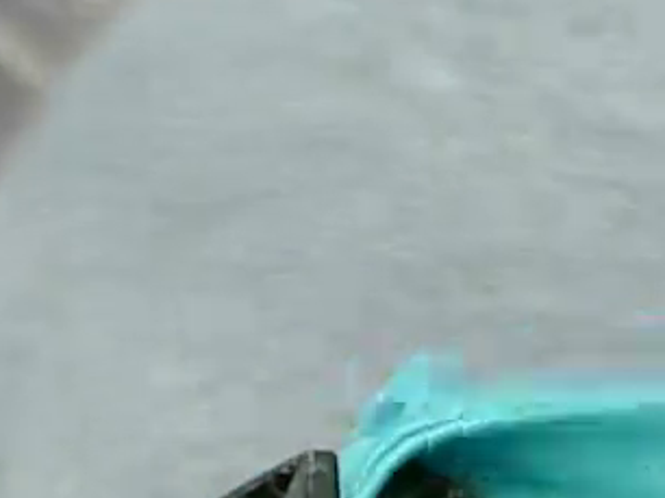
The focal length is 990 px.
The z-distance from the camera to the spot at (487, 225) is 340 mm.
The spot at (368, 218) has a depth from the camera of 355 mm.
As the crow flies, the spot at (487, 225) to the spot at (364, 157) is 53 mm.
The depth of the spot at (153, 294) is 372 mm.
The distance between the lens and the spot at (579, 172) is 335 mm.
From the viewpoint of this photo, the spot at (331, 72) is 374 mm away.
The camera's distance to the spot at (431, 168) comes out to 352 mm.
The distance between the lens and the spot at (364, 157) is 361 mm.
